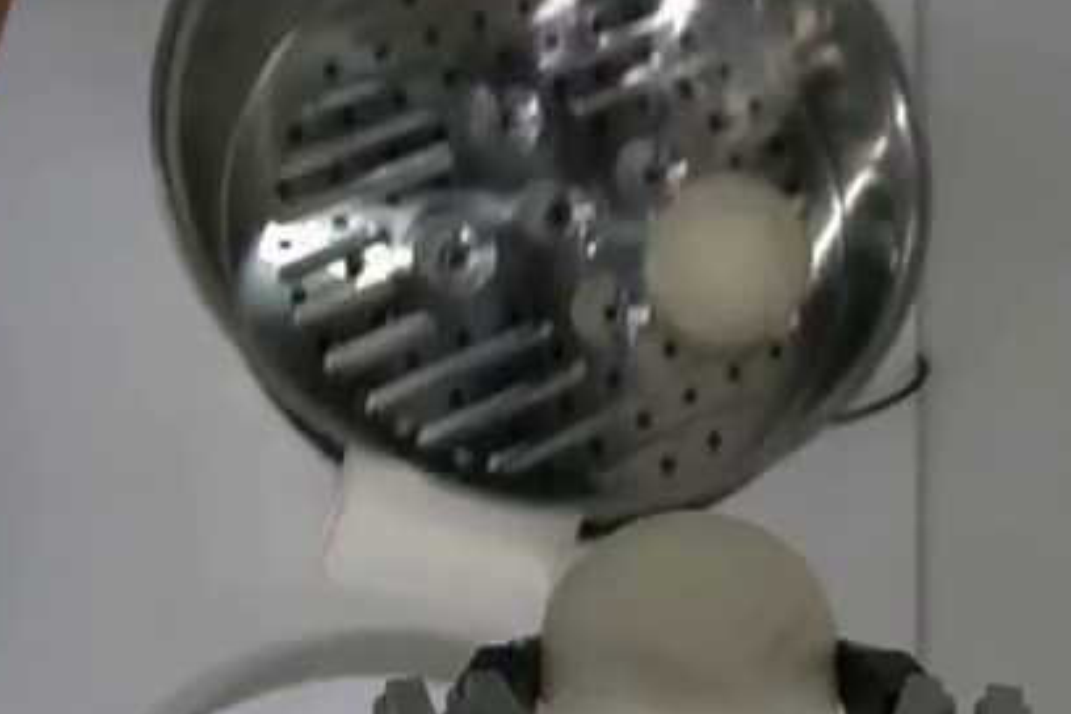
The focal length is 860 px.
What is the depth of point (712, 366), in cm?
39.5
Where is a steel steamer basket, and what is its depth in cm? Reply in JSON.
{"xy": [531, 221], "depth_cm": 39.4}
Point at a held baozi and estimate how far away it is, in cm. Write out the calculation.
Position in the image: (683, 620)
Edges: (543, 624), (834, 629)
Size in the image = √((834 - 543)² + (629 - 624)²) = 291 px
True size ≈ 7.9 cm
Depth = focal length × true size / size in the image = 860 × 7.9 / 291 = 23.3 cm
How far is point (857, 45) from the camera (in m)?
0.362
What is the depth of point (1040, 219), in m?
0.638
